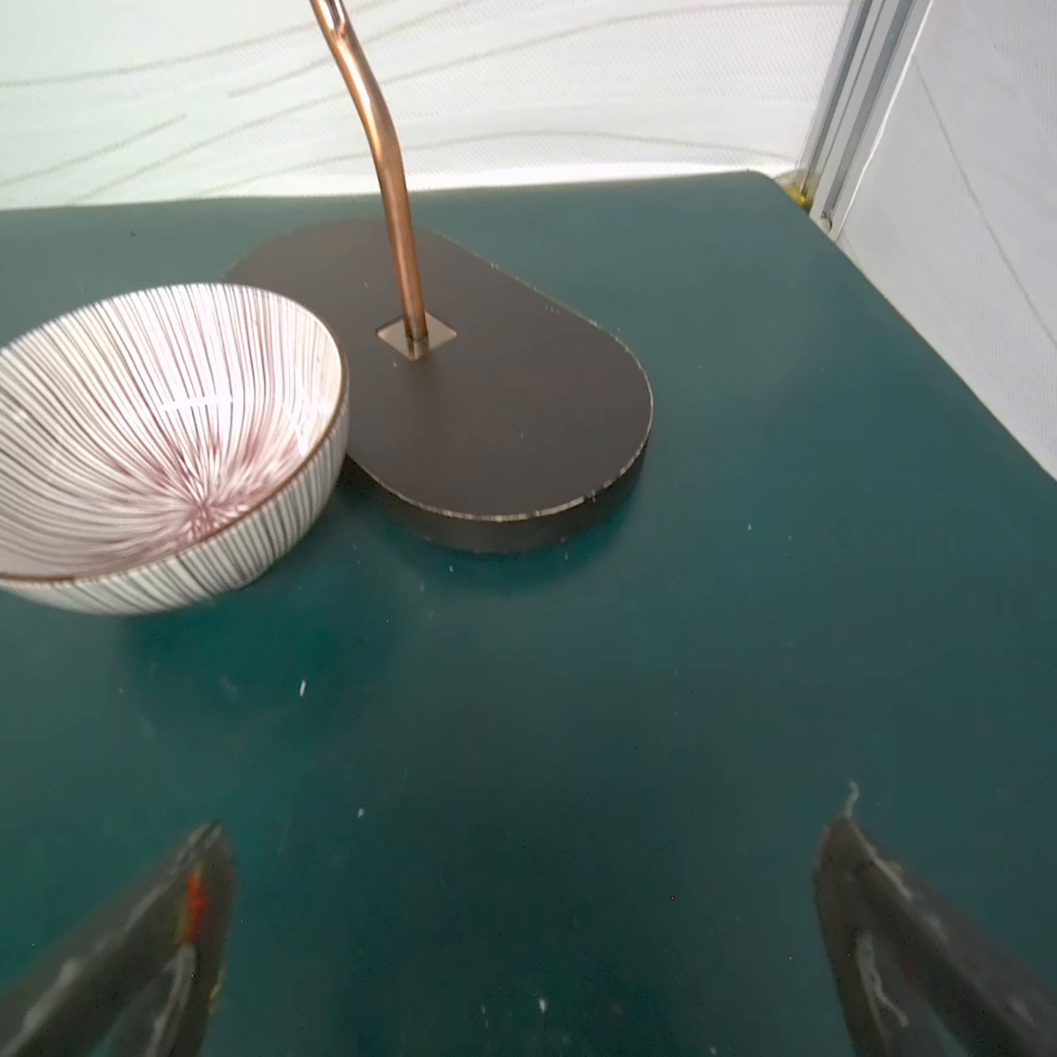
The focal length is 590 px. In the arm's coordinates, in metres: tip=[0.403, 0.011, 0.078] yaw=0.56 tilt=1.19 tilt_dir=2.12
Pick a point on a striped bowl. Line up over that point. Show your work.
Striped bowl: pixel (129, 438)
Spot straight below the gripper: (511, 936)
Gap right in the image: about -0.138 m
Gap up in the image: about 0.135 m
Image right, in the arm's axes = (cos(yaw), sin(yaw)) = (cos(0.56), sin(0.56)) = (0.847, 0.531)
Image up, in the arm's axes = (-sin(yaw), cos(yaw)) = (-0.531, 0.847)
Move = gap right * image right + gap up * image up = -0.138 * (0.847, 0.531) + 0.135 * (-0.531, 0.847) = (-0.189, 0.041) m
Goal = tip + move = (0.403, 0.011) + (-0.189, 0.041) = (0.214, 0.052) m
Distance to move = sqrt((-0.189)^2 + 0.041^2) = 0.193 m
Lined up before the move (within 0.02 m)? 0.193 >= 0.02, so no
